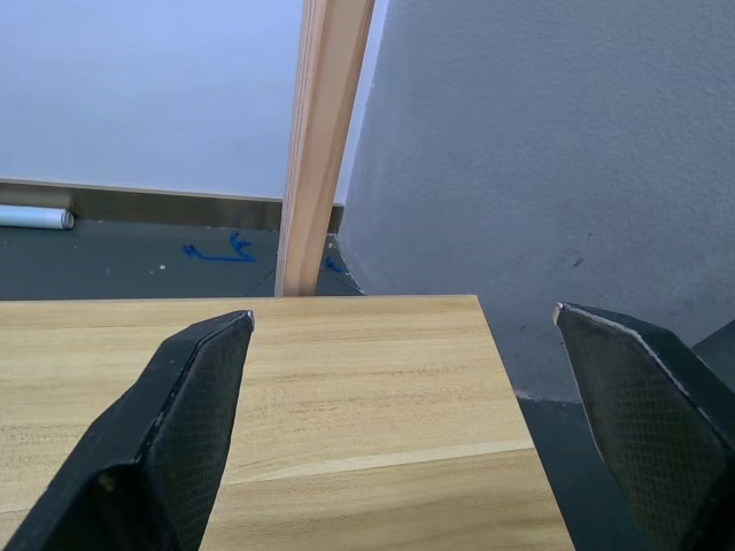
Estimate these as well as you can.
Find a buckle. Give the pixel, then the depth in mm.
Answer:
The camera can't see the buckle from here.
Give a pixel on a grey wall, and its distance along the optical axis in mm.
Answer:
(551, 171), 566 millimeters
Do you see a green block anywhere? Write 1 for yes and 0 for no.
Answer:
0
